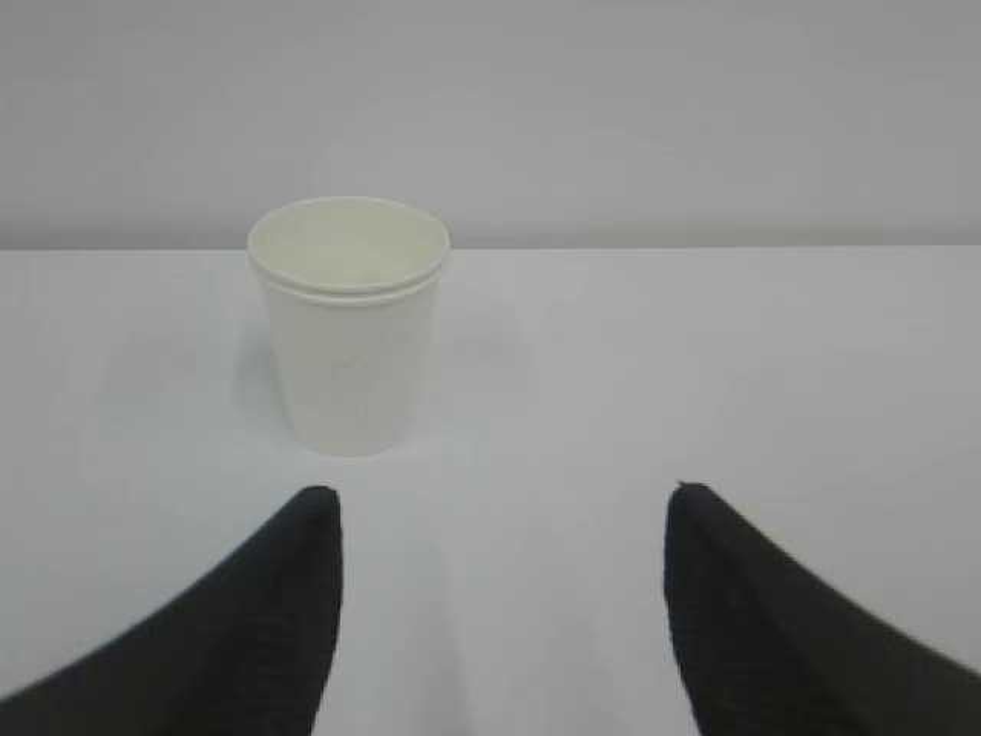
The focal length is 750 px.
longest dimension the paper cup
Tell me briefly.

Around 4.0in long.

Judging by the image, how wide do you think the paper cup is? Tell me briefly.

2.4in, roughly.

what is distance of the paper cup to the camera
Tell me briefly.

Approximately 10.3in.

